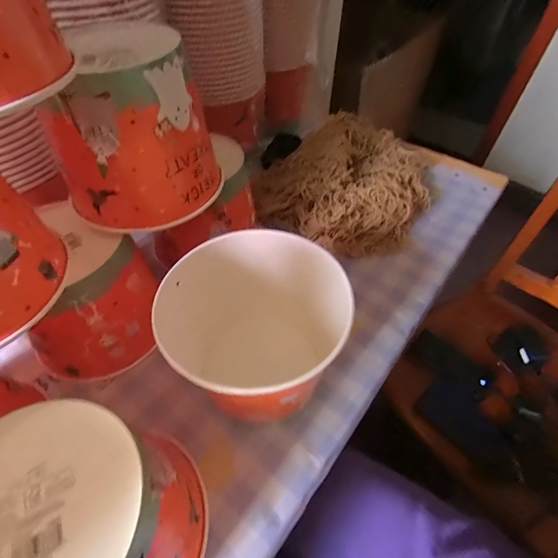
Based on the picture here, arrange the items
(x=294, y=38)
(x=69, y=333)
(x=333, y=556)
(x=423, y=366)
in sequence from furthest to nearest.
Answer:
(x=423, y=366), (x=294, y=38), (x=333, y=556), (x=69, y=333)

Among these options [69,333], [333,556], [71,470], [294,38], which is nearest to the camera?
[71,470]

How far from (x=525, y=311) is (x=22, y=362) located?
0.984m

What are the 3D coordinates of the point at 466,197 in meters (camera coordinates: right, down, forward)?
(0.331, -0.144, 0.598)

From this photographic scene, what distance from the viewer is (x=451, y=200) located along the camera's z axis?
1.965 feet

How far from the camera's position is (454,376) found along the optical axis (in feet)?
2.348

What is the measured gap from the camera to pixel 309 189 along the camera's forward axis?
50.7 cm

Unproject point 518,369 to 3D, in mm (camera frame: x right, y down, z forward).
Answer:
(487, 184, 686)

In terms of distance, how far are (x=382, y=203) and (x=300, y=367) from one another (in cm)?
26.6

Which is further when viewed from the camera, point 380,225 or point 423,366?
point 423,366

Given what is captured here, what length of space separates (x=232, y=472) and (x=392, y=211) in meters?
0.393

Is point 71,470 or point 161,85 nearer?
point 71,470

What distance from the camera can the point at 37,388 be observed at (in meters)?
0.372

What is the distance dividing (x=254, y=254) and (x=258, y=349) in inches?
4.84

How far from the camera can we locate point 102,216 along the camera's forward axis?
32.8cm

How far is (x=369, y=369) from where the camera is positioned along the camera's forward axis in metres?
0.393

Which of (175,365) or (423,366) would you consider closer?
(175,365)

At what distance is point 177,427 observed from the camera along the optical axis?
1.127 ft

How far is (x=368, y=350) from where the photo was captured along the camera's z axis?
0.405m

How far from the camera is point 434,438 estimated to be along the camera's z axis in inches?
25.27

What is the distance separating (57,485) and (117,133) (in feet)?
0.816

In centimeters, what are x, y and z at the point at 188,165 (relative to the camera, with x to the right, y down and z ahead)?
(-8.5, -10.6, 31.8)

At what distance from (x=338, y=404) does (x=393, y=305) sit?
0.515 ft
